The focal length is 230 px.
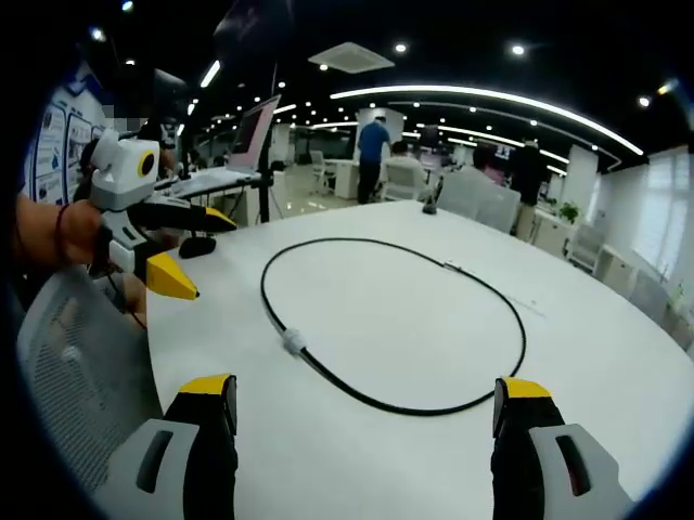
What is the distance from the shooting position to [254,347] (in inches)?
10.27

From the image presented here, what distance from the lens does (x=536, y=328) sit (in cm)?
33.0

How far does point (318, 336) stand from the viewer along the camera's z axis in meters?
0.294

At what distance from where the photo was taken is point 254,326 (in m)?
0.292

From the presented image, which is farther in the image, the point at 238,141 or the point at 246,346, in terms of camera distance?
the point at 238,141

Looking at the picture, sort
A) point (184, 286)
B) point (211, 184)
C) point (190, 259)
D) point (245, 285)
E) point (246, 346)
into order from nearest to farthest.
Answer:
point (184, 286) → point (246, 346) → point (245, 285) → point (190, 259) → point (211, 184)

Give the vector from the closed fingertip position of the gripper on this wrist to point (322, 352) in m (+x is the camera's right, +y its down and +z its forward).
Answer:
(-0.047, 0.040, 0.144)

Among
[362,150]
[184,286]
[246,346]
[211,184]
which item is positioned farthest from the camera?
[362,150]

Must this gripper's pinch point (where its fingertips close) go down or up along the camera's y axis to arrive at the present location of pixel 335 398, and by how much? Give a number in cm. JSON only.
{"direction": "down", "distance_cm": 7.3}

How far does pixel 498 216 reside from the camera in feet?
3.346

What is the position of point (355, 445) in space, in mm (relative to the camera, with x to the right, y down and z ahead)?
(-2, 163, 169)

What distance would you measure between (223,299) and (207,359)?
12.7 centimetres

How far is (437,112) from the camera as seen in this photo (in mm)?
4553

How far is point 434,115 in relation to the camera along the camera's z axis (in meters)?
4.644

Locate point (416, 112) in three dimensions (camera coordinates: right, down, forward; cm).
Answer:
(154.8, -412.1, 479.1)

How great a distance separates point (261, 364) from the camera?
0.240 m

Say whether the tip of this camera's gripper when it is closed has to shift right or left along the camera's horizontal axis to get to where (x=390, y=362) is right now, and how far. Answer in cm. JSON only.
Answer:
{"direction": "right", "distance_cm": 3.8}

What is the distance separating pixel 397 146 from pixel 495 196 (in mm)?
2001

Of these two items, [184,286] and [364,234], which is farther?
[364,234]

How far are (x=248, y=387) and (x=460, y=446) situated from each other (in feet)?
0.761

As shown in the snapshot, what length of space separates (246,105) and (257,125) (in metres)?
5.209

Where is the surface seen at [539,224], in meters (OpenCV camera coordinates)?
(2.552, -0.645, 2.432)

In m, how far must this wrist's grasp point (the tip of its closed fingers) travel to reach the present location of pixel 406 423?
0.124

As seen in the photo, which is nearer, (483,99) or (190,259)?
(190,259)

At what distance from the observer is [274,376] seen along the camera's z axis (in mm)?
229

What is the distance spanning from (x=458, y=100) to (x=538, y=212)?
3.187 metres

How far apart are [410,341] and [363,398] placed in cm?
11.4
